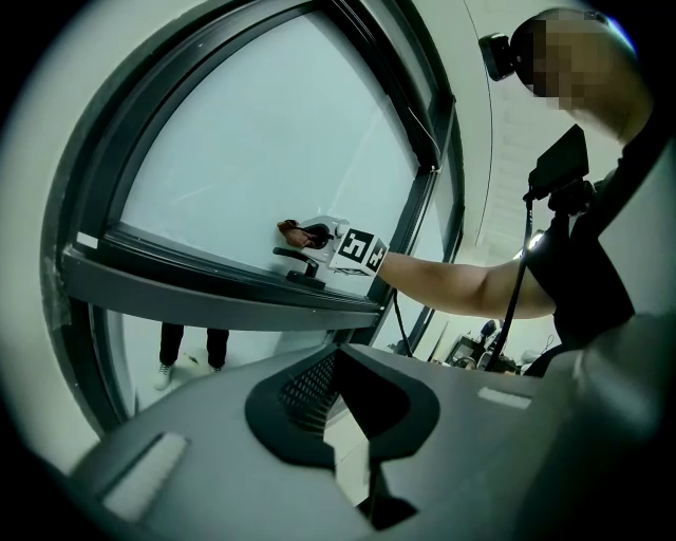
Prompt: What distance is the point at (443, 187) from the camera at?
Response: 127.2 cm or so.

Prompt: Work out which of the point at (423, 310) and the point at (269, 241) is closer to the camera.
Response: The point at (269, 241) is closer.

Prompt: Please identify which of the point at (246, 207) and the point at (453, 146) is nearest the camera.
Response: The point at (246, 207) is closer.

